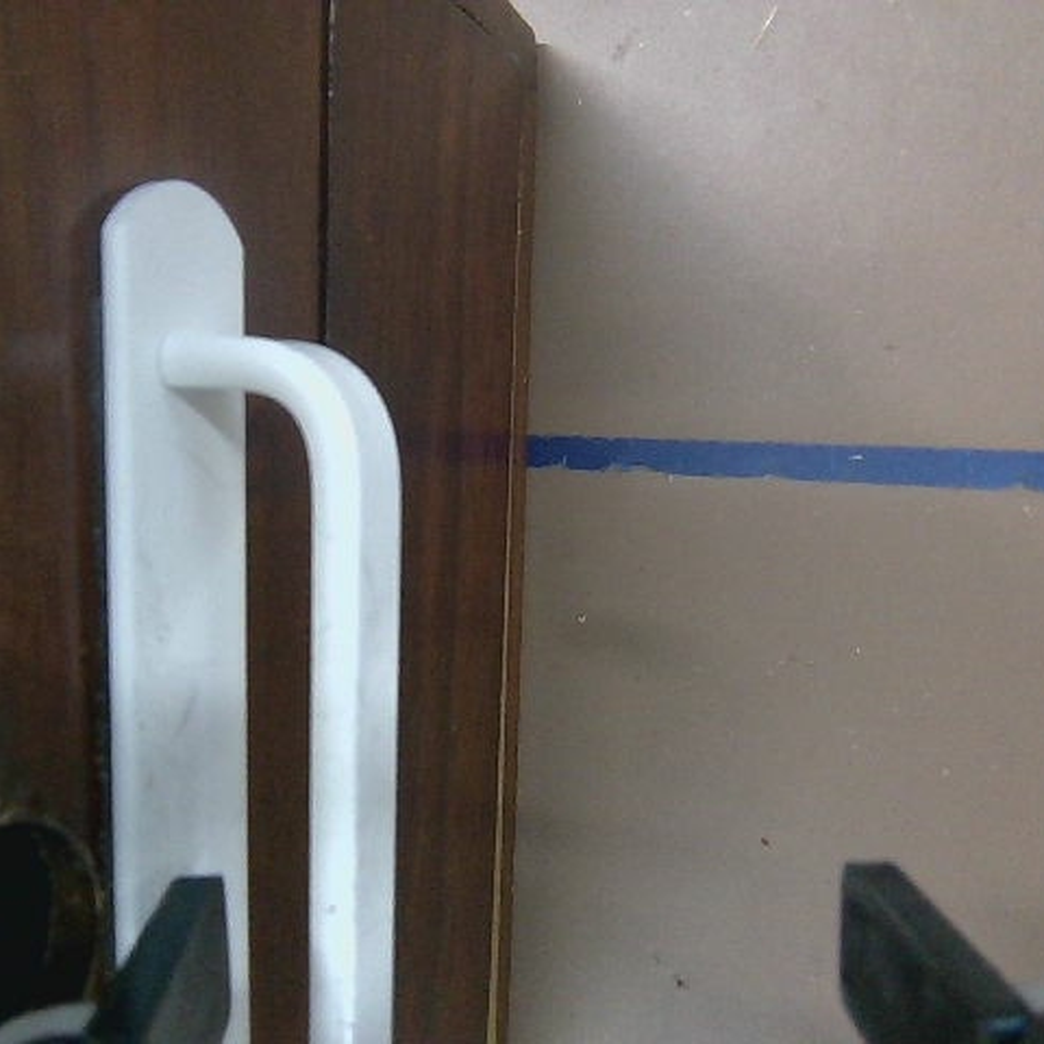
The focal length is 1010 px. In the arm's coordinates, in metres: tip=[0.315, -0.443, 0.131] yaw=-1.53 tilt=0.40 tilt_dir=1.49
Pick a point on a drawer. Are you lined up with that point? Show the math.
Drawer: at (407, 329)
Where the gripper would land: (685, 705)
Offset right in the picture ~ -0.042 m
Offset up in the picture ~ 0.097 m
Picture right, in the arm's axes = (cos(yaw), sin(yaw)) = (cos(-1.53), sin(-1.53)) = (0.041, -0.999)
Picture up, in the arm's axes = (-sin(yaw), cos(yaw)) = (0.999, 0.041)
Move = offset right * picture right + offset up * picture up = -0.042 * (0.041, -0.999) + 0.097 * (0.999, 0.041) = (0.095, 0.046) m
Goal = tip + move = (0.315, -0.443) + (0.095, 0.046) = (0.410, -0.397) m
Distance to move = sqrt(0.095**2 + 0.046**2) = 0.106 m
Lined up (within 0.02 m)? 0.106 >= 0.02, so no
